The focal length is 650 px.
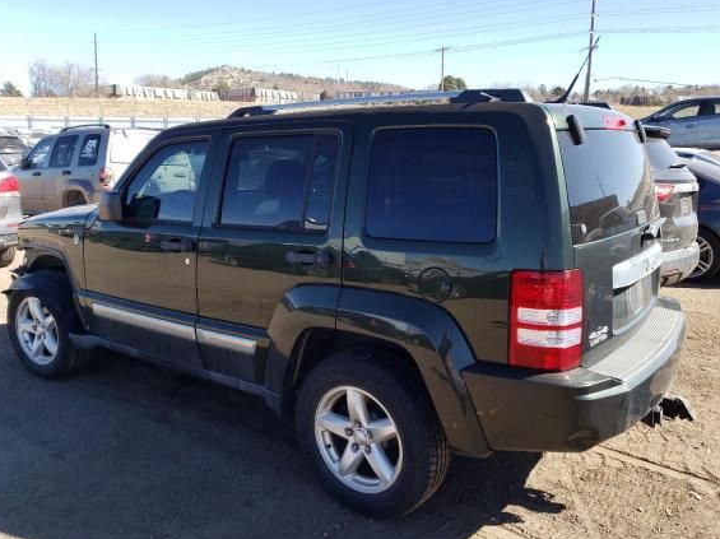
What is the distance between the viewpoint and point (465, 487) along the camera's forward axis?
137 inches

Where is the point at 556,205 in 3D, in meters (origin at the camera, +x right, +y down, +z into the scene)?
(0.79, -0.26, 2.64)

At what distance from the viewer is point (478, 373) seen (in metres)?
2.74

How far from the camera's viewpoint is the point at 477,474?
11.8 feet

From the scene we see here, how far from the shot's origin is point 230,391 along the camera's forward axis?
473 cm

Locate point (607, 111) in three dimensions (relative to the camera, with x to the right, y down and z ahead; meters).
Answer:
(1.26, -0.81, 3.35)

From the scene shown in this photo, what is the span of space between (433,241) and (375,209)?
36 cm

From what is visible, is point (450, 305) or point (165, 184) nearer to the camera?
point (450, 305)

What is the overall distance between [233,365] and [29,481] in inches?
49.4

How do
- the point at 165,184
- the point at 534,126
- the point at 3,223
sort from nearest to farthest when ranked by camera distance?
the point at 534,126, the point at 165,184, the point at 3,223

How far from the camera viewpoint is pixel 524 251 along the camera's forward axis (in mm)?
2652

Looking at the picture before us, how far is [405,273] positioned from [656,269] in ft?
5.21

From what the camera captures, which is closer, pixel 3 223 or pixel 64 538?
pixel 64 538

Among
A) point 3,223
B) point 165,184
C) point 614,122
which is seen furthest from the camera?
point 3,223

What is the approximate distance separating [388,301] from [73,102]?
62.1 metres

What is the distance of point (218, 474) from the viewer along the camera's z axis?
3606 mm

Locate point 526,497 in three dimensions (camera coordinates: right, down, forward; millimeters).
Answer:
(858, 1172, 3369)

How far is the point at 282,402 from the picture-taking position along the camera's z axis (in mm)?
3555

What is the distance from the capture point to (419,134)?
3.01 meters

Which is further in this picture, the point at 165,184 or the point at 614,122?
the point at 165,184

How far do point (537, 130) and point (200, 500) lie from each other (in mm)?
2449

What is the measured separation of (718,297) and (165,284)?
561 centimetres

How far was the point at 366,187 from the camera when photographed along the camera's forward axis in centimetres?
313
